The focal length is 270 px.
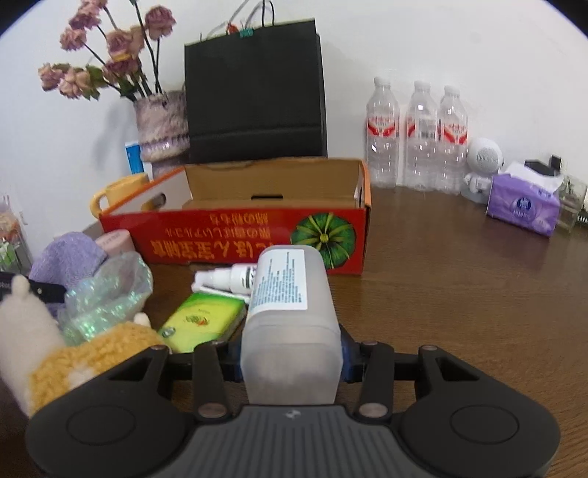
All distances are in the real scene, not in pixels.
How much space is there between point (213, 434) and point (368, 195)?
237 mm

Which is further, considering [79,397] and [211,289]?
[211,289]

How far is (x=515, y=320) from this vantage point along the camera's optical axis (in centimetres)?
18.3

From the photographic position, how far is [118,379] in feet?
0.22

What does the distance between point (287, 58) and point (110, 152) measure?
62.0cm

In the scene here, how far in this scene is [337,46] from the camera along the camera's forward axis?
0.41 meters

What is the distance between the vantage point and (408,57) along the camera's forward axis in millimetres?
389

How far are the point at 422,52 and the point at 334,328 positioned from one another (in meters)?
0.58

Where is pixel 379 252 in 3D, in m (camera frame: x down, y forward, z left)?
(-0.015, 0.299, -0.096)

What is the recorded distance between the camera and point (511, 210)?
13.49 inches

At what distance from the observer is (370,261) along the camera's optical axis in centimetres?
28.1

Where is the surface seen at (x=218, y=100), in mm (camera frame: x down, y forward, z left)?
(-295, 410, 136)

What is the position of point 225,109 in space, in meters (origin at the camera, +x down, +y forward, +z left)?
(-0.277, 0.417, 0.122)

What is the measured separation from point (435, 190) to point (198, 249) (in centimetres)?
47.3

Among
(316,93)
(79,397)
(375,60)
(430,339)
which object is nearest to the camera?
(79,397)

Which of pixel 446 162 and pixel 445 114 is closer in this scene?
pixel 445 114

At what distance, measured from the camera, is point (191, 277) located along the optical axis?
0.28 m

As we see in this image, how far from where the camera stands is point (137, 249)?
0.30 metres

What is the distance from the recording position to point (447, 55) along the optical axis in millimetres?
362

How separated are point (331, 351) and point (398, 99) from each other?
0.54 meters

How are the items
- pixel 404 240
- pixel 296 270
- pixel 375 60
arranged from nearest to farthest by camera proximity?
pixel 296 270 < pixel 404 240 < pixel 375 60

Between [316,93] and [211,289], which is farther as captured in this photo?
[316,93]

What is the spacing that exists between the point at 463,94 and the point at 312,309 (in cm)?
58.2
